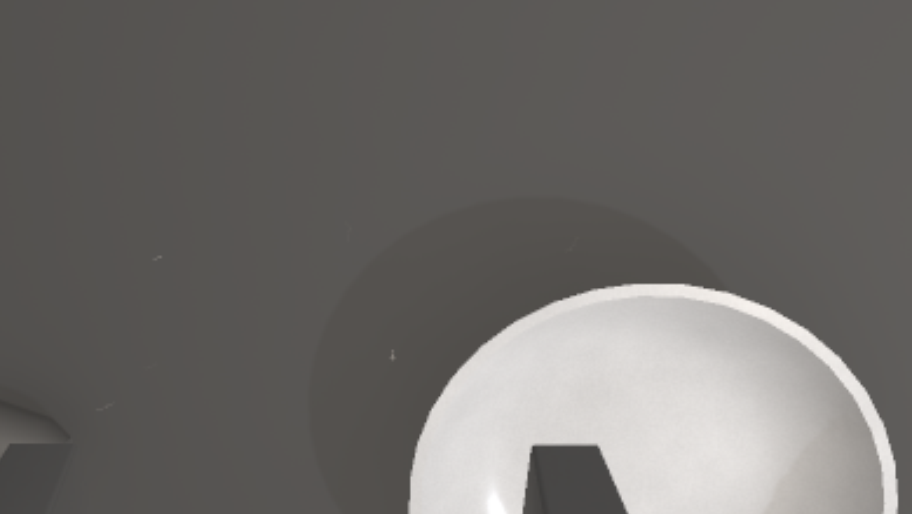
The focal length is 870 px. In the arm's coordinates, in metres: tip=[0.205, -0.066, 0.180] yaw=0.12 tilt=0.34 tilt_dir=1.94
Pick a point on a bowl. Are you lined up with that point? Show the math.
Bowl: pixel (676, 433)
Spot straight below the gripper: (379, 247)
Gap right in the picture ≈ 0.077 m
Gap up in the picture ≈ -0.046 m
Picture right, in the arm's axes = (cos(yaw), sin(yaw)) = (cos(0.12), sin(0.12)) = (0.993, 0.120)
Picture up, in the arm's axes = (-sin(yaw), cos(yaw)) = (-0.120, 0.993)
Move = gap right × picture right + gap up × picture up = 0.077 × (0.993, 0.120) + (-0.046) × (-0.120, 0.993) = (0.082, -0.036) m
Target = tip + move = (0.205, -0.066) + (0.082, -0.036) = (0.287, -0.102) m
Distance to move = √(0.082² + (-0.036)²) = 0.090 m
Lined up (within 0.02 m)? 0.090 ≥ 0.02, so no
